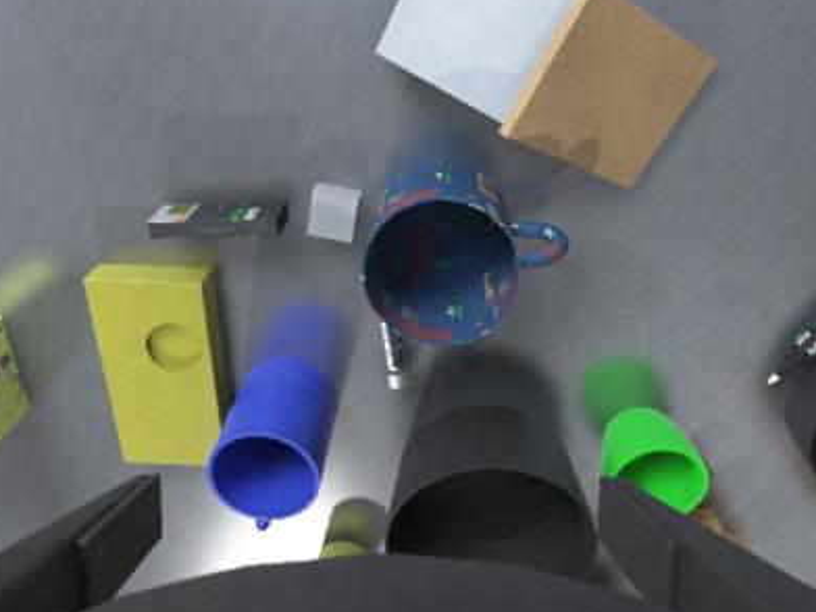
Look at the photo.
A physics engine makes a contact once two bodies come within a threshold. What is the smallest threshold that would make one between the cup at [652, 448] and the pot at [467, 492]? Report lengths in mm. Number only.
14
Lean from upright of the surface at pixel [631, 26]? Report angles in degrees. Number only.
59
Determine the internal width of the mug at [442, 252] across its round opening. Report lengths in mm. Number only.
84
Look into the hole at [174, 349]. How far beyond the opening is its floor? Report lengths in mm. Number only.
6
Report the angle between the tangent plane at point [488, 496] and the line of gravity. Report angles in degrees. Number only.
90
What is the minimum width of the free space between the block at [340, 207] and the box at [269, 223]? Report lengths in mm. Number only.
14
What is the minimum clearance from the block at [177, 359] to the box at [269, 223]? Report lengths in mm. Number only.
31
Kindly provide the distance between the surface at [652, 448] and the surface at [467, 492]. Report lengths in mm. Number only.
153
